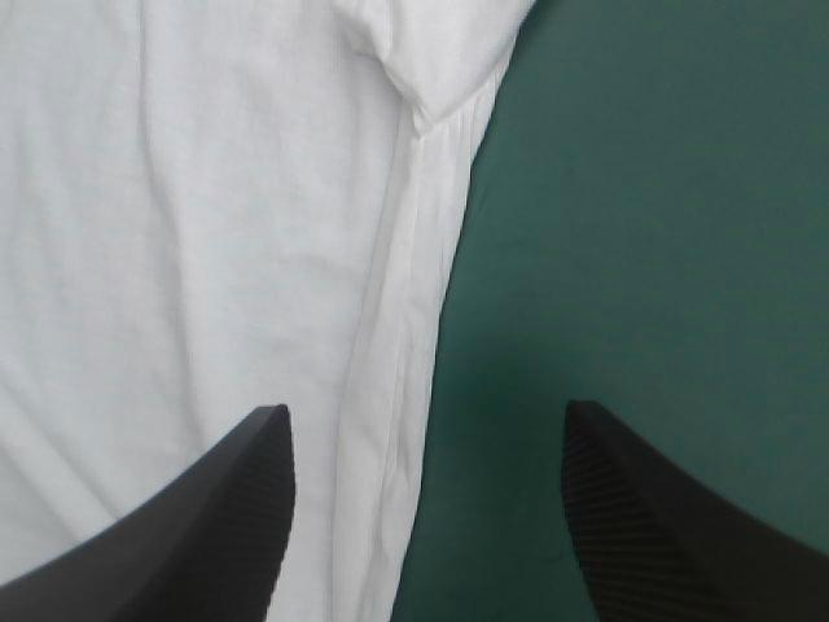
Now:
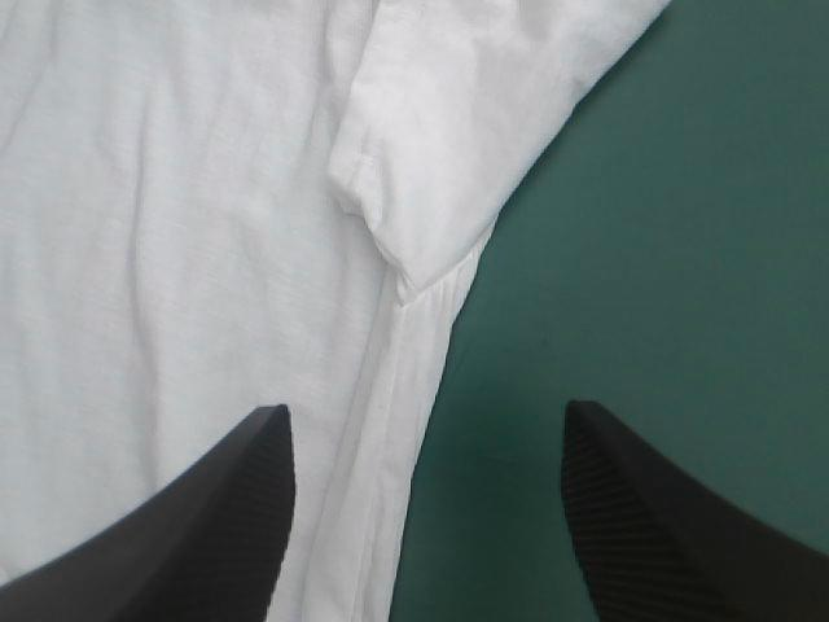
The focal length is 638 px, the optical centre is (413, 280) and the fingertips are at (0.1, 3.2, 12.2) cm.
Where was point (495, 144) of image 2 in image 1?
out of view
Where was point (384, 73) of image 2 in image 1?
out of view
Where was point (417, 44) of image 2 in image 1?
out of view
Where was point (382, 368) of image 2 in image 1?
[403, 203]
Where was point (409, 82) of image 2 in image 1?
out of view
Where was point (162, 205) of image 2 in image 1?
[168, 65]
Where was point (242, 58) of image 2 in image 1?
out of view
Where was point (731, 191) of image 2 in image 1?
out of view
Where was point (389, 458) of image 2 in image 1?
[416, 292]
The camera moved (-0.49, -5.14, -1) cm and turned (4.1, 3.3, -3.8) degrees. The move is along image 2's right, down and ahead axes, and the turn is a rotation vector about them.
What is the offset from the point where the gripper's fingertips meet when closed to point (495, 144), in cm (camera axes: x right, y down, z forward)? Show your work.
Match in image 1: out of view, so can't triangulate
Estimated depth ≈ 30.0 cm
Right of the camera = (x − centre x) × depth ÷ focal length = (495 − 413) × 30.0 ÷ 638 = 3.9 cm
Down from the camera = (y − centre y) × depth ÷ focal length = (144 − 280) × 30.0 ÷ 638 = -6.4 cm
Offset = (right, down, depth) − fingertips = (3.9, -6.4, 30.0) − (0.1, 3.2, 12.2) = (3.8, -9.6, 17.8) cm
Between the fingers? no
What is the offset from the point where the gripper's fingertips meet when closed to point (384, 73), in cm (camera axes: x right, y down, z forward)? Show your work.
Match in image 1: out of view, so can't triangulate
Estimated depth ≈ 31.0 cm
Right of the camera = (x − centre x) × depth ÷ focal length = (384 − 413) × 31.0 ÷ 638 = -1.4 cm
Down from the camera = (y − centre y) × depth ÷ focal length = (73 − 280) × 31.0 ÷ 638 = -10.1 cm
Offset = (right, down, depth) − fingertips = (-1.4, -10.1, 31.0) − (0.1, 3.2, 12.2) = (-1.5, -13.3, 18.8) cm
Between the fingers? no
